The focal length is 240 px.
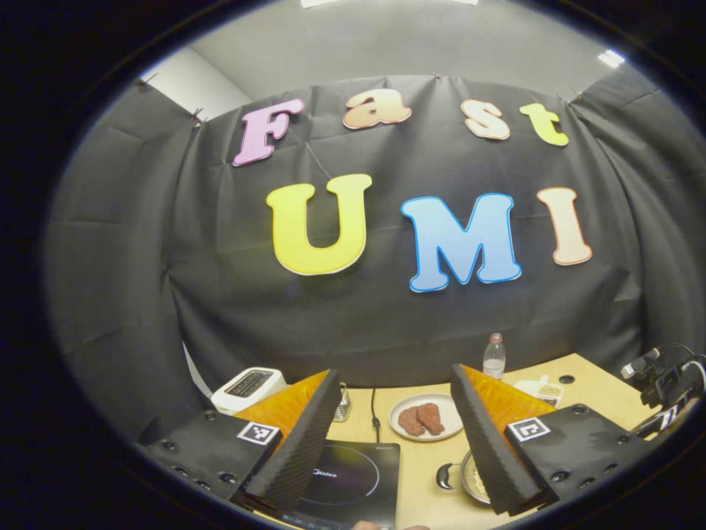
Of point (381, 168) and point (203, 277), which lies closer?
point (381, 168)

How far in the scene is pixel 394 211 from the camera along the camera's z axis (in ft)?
2.061

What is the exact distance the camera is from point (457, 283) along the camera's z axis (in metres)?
0.601

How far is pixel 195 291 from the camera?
0.771 m

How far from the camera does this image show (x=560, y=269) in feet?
1.741

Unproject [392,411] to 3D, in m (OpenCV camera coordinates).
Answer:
(0.086, 0.434, 0.497)

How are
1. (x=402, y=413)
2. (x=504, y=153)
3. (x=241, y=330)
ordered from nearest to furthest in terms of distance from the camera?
(x=402, y=413) < (x=504, y=153) < (x=241, y=330)

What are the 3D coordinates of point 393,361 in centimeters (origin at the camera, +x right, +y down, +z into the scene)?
(11.8, 34.7, 67.5)

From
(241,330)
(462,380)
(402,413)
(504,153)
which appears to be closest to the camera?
(462,380)

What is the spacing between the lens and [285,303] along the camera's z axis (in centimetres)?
70.1

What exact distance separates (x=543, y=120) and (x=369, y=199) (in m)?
0.893

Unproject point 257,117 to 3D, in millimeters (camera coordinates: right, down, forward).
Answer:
(-452, -719, 768)

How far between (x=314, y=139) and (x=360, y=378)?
3.060 ft

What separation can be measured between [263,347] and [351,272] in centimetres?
45.3

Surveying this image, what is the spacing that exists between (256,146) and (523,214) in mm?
973

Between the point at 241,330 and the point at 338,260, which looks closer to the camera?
the point at 338,260

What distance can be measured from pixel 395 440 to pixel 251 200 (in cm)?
87.7

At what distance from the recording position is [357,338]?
68.1cm

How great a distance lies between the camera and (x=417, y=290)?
0.630m

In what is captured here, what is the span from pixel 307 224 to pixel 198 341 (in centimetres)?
73.3

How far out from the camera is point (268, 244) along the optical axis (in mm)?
684

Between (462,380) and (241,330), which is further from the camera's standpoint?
(241,330)

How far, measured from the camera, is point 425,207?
0.609 meters
